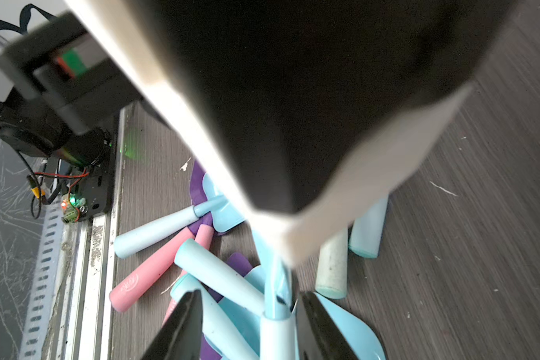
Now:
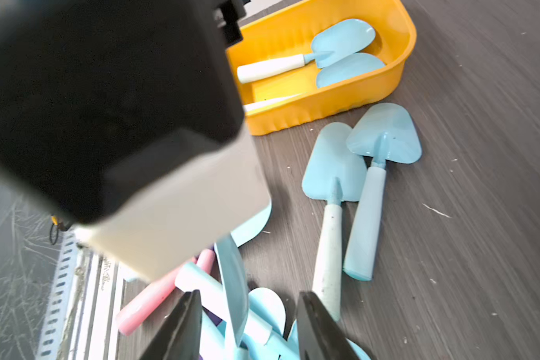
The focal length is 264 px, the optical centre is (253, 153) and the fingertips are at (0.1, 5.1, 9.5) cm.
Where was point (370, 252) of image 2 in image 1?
[376, 231]
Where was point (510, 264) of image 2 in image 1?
[513, 242]
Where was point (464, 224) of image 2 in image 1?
[470, 202]
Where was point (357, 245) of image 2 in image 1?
[364, 224]
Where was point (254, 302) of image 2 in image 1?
[256, 279]
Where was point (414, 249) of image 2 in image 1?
[420, 227]
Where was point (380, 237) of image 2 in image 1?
[387, 216]
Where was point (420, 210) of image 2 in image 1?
[427, 188]
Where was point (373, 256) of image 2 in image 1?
[379, 235]
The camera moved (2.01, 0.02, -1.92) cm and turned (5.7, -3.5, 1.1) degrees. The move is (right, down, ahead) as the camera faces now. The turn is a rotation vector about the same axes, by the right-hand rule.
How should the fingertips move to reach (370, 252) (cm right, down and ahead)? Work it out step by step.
Same point in image 1: (376, 231)
Lens distortion: small
With the camera's turn undone = (376, 231) rotated by (-5.7, 3.5, -1.1) degrees = (403, 261)
Parallax in x = 403 - 370 = 33 px
Pixels from centre = 403 - 253 = 150 px
Depth = (focal length × move right - pixels from centre × move ahead) / parallax = (264 × 2.01 - 150 × (-1.92)) / 33 = (530.64 - (-288)) / 33 = 818.64 / 33 = 24.8 cm
Right of the camera ≈ 11.0 cm
Down from the camera ≈ 8.7 cm
From the fingertips = (right, down, depth) - fingertips = (11.0, 8.7, 24.8) - (0.1, 5.1, 9.5) = (10.9, 3.6, 15.3) cm
Between the fingers? no
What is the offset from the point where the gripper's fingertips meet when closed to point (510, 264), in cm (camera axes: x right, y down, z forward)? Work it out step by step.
Same point in image 1: (513, 242)
Lens distortion: small
With the camera's turn undone = (513, 242) rotated by (-5.7, 3.5, -1.1) degrees = (561, 274)
Parallax in x = 561 - 510 = 51 px
Pixels from centre = 561 - 253 = 308 px
Depth = (focal length × move right - pixels from centre × move ahead) / parallax = (264 × 2.01 - 308 × (-1.92)) / 51 = (530.64 - (-591.36)) / 51 = 1122 / 51 = 22.0 cm
Right of the camera ≈ 21.5 cm
Down from the camera ≈ 8.7 cm
From the fingertips = (right, down, depth) - fingertips = (21.5, 8.7, 22.0) - (0.1, 5.1, 9.5) = (21.4, 3.6, 12.5) cm
Between the fingers? no
